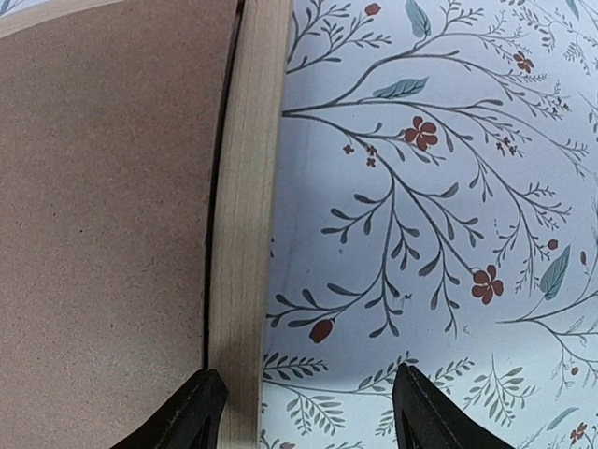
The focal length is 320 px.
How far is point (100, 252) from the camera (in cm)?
11.5
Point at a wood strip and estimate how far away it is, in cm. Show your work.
Location: (249, 139)
Endpoints: (215, 220), (269, 224)
Apparent size = √((269 − 215)² + (224 − 220)²) = 54 px
Physical size ≈ 1.9 cm
Distance = focal length × physical size ÷ apparent size = 320 × 1.9 ÷ 54 = 11.3 cm
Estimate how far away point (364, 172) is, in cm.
12.7
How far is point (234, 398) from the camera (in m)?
0.102
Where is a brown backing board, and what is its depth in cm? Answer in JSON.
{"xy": [110, 88], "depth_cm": 11.8}
